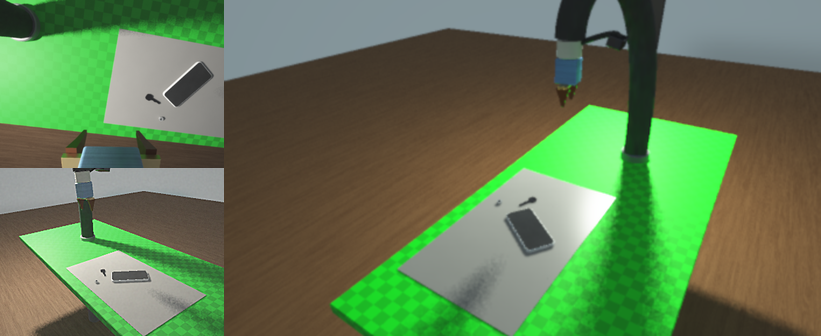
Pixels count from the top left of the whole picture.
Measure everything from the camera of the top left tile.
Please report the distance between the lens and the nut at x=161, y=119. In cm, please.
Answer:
approximately 43.3 centimetres
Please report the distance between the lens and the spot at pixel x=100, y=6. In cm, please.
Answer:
approximately 34.3 centimetres
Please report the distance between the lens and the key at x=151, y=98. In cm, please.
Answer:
approximately 41.2 centimetres
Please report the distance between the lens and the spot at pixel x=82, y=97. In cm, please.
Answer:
approximately 40.8 centimetres
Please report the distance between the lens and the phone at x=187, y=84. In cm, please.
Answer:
approximately 39.9 centimetres
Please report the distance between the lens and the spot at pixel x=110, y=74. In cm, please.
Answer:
approximately 39.1 centimetres
